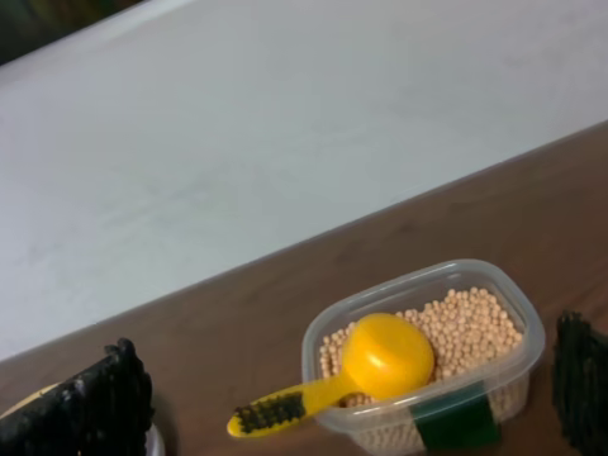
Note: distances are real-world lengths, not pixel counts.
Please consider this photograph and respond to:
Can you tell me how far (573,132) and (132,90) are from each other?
24.45 inches

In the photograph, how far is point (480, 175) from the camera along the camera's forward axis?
59.5cm

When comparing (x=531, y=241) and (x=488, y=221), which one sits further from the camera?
(x=488, y=221)

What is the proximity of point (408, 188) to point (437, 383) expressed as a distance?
0.41 meters

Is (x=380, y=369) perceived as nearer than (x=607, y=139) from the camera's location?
Yes

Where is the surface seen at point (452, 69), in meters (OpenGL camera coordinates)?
(0.201, 0.214, -0.537)

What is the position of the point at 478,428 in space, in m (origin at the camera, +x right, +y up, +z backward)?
(0.110, -0.127, -0.251)

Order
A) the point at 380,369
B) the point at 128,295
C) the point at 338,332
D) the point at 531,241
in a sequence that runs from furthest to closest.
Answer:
the point at 128,295 > the point at 531,241 > the point at 338,332 > the point at 380,369

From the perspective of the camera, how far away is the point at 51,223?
611mm

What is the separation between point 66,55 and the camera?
52.4 cm

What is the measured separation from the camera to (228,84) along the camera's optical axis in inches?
21.22

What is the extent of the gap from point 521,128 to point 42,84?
2.115 ft

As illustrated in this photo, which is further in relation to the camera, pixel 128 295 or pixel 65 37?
pixel 128 295

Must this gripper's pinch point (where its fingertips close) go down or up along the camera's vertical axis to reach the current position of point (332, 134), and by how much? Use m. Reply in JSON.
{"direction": "up", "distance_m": 0.164}

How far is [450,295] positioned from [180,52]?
435mm

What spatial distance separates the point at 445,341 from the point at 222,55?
43.1cm

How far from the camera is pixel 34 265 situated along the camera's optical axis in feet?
2.09

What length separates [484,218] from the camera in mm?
493

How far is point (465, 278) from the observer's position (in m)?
0.31

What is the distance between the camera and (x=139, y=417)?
95 mm

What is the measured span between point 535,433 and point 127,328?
547mm

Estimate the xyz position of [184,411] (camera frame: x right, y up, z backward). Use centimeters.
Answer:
(-11.7, -18.1, -41.5)

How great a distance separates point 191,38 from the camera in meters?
0.52

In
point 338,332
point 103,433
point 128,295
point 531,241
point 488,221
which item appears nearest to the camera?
point 103,433

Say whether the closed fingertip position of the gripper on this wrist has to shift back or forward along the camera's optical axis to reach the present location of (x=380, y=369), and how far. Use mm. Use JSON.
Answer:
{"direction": "forward", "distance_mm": 169}

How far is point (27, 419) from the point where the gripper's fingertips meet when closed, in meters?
0.06

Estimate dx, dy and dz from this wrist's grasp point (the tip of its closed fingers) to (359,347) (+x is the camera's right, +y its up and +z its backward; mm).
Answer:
(31, -47, -183)
